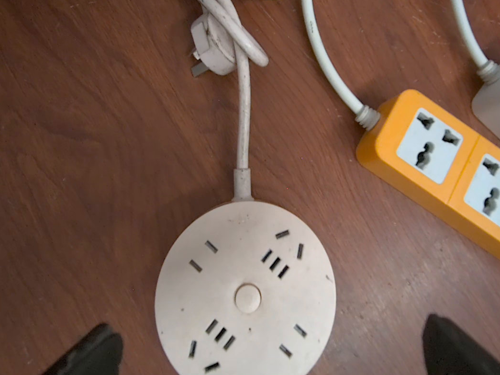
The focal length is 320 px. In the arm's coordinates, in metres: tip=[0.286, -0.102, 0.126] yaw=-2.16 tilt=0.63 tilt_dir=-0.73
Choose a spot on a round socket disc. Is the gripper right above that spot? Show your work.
Round socket disc: at (246, 300)
Going straight down, the gripper lands at: (262, 266)
Offset right in the image: about -0.009 m
Offset up in the image: about -0.017 m
Image right, in the arm's axes = (cos(yaw), sin(yaw)) = (cos(-2.16), sin(-2.16)) = (-0.556, -0.831)
Image up, in the arm's axes = (-sin(yaw), cos(yaw)) = (0.831, -0.556)
Move = offset right * image right + offset up * image up = -0.009 * (-0.556, -0.831) + (-0.017) * (0.831, -0.556) = (-0.009, 0.017) m
Goal = tip + move = (0.286, -0.102) + (-0.009, 0.017) = (0.277, -0.085) m
Distance to move = sqrt((-0.009)^2 + 0.017^2) = 0.019 m
Lined up (within 0.02 m)? 0.019 < 0.02, so yes
